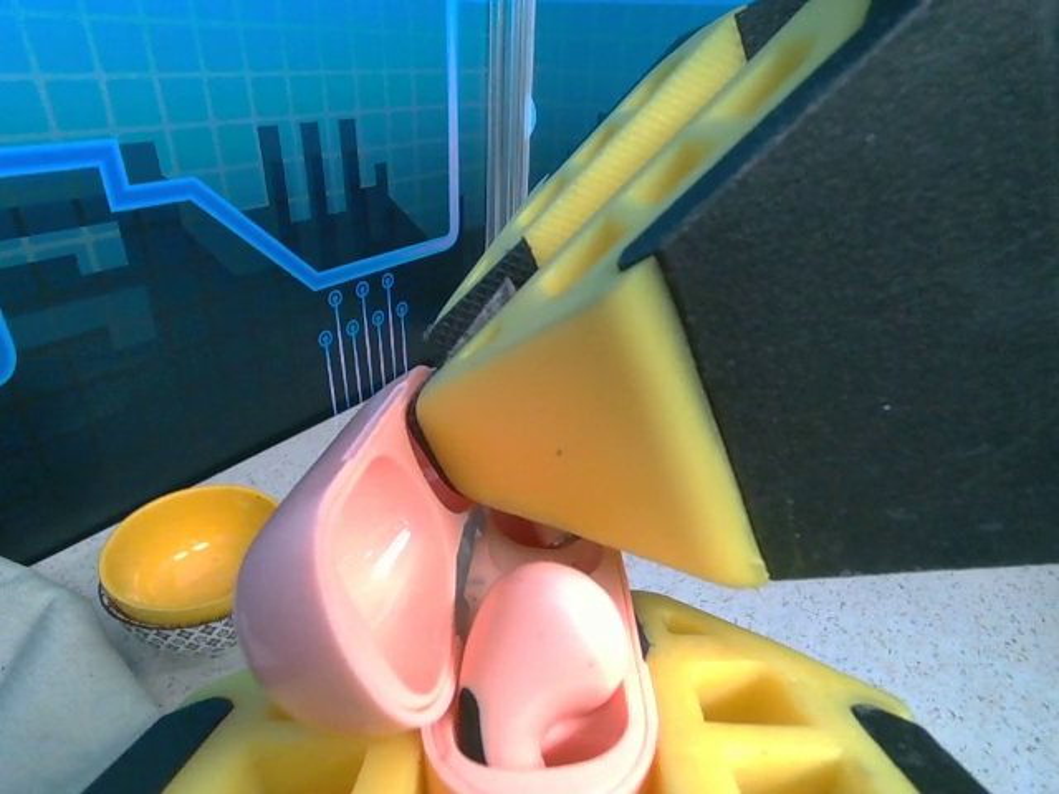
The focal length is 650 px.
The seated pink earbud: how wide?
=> 1.3cm.
